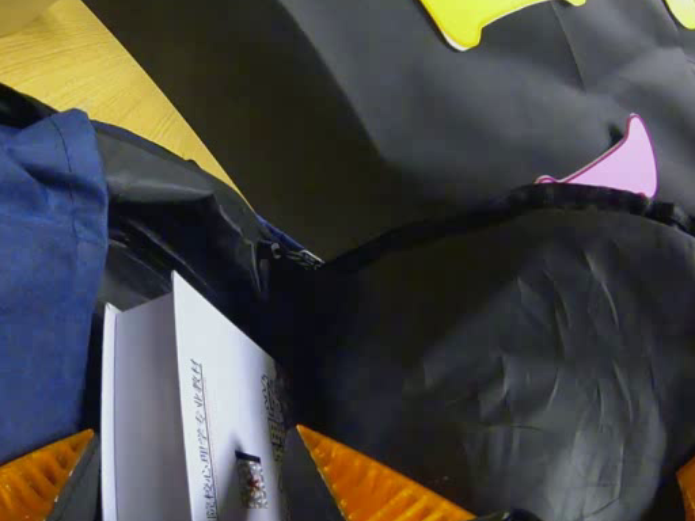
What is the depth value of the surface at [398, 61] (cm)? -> 46.3 cm.
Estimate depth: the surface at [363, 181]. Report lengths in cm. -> 53.5 cm.
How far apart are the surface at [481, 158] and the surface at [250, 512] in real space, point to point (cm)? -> 51.2 cm.
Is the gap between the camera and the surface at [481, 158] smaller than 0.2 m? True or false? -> False.
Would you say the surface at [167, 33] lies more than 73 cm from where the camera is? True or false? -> False.
